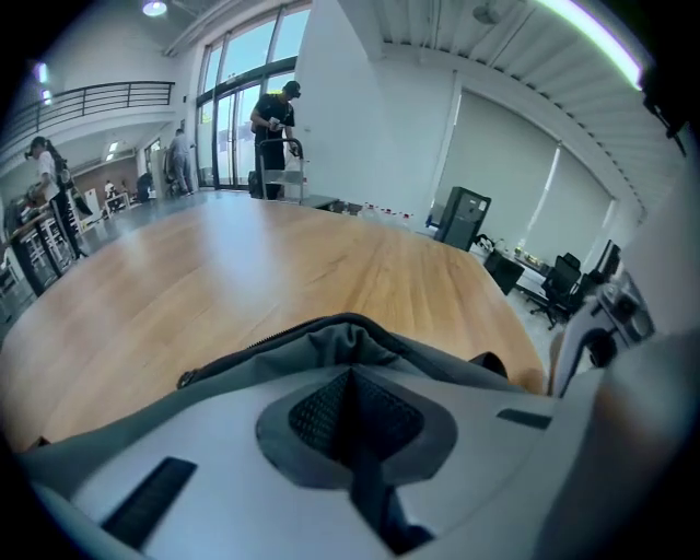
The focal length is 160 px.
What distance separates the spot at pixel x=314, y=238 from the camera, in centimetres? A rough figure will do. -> 34 centimetres
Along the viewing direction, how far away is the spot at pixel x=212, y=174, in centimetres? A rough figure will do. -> 301 centimetres
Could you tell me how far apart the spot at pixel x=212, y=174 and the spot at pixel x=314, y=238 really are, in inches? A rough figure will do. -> 198 inches
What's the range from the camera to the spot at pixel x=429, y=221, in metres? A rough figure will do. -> 2.26 metres
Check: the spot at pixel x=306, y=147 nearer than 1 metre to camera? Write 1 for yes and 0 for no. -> 0
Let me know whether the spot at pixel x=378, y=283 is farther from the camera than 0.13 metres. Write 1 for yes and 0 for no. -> 1
